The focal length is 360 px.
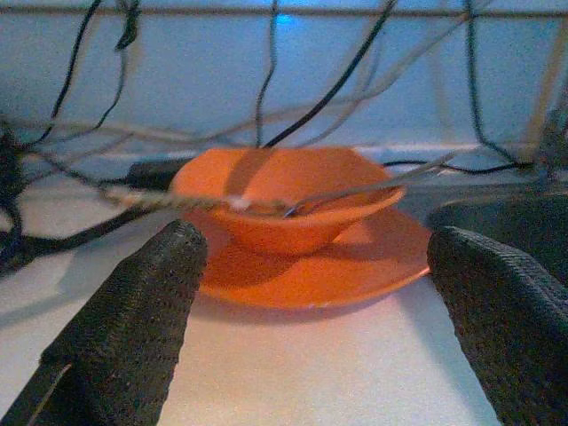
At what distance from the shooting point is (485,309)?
75mm

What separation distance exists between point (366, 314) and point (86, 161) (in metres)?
0.40

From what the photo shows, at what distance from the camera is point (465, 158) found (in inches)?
19.99

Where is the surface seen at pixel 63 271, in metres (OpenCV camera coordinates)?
(-0.184, 0.047, 0.293)

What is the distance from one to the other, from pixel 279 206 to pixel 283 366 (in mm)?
152

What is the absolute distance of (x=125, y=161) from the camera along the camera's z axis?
0.46m

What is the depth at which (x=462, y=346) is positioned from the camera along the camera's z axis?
8.5cm

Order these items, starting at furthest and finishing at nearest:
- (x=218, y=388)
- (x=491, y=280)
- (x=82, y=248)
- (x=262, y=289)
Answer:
(x=82, y=248), (x=262, y=289), (x=218, y=388), (x=491, y=280)

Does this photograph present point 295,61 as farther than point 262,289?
Yes

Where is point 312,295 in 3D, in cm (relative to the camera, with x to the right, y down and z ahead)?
(1.8, 5.7, 24.7)

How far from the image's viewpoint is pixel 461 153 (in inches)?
19.93

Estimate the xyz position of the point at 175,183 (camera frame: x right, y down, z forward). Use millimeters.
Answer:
(-92, -25, 296)

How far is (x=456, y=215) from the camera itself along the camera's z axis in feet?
1.41

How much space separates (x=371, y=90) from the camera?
17.85 inches

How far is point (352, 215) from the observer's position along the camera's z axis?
24.1 cm

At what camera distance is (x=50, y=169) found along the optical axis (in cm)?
44.7

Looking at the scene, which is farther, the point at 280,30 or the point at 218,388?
the point at 280,30

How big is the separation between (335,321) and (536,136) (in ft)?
1.49

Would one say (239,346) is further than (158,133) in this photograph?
No

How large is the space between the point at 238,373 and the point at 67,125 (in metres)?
0.40

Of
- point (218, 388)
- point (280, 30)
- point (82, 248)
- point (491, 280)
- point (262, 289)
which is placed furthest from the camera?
point (280, 30)

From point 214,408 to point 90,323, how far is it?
0.15 m

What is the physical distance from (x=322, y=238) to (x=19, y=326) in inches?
8.53
